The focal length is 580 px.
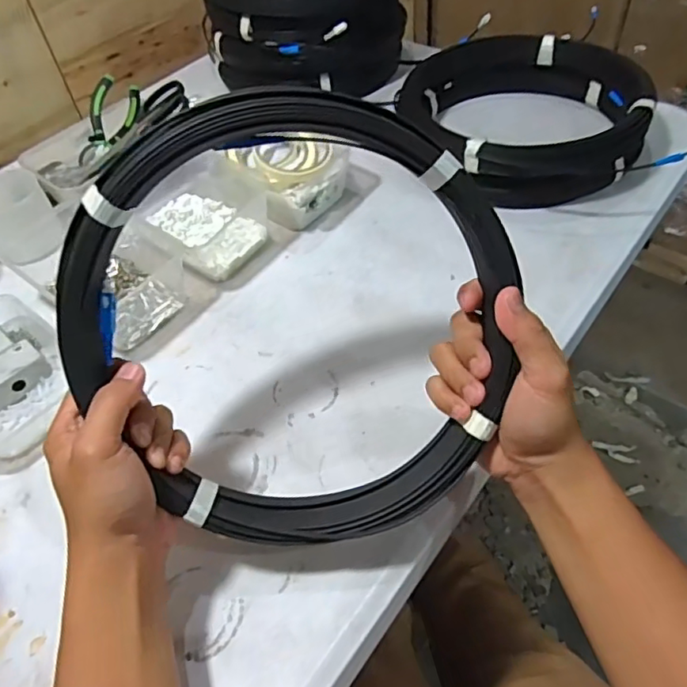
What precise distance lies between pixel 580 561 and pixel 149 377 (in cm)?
38.8

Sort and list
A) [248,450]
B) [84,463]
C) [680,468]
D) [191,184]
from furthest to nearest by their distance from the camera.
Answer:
1. [680,468]
2. [191,184]
3. [248,450]
4. [84,463]

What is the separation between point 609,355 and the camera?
1384 millimetres

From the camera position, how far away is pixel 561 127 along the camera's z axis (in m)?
0.736

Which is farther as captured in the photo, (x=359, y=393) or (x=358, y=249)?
(x=358, y=249)

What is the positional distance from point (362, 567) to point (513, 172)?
16.43 inches

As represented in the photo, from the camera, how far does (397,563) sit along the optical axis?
15.81 inches

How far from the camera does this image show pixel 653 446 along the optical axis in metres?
1.231

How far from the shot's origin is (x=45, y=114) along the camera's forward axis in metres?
0.919

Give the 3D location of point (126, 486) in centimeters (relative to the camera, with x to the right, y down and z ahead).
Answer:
(-12.6, 8.3, 33.4)

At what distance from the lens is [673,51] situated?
46.53 inches

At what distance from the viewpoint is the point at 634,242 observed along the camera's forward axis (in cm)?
60.1

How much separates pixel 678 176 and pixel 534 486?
467mm

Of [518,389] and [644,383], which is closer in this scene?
[518,389]

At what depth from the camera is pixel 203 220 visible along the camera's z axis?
2.161 feet

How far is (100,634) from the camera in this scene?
1.024ft

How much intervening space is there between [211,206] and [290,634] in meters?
0.474

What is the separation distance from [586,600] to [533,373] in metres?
0.145

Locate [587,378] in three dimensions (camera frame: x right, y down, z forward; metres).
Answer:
(0.579, 0.084, 1.365)

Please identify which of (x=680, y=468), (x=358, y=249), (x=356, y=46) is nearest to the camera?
(x=358, y=249)

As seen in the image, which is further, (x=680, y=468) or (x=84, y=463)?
(x=680, y=468)

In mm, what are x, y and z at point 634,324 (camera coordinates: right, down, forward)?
(706, -47, 1396)

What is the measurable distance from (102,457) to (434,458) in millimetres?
208
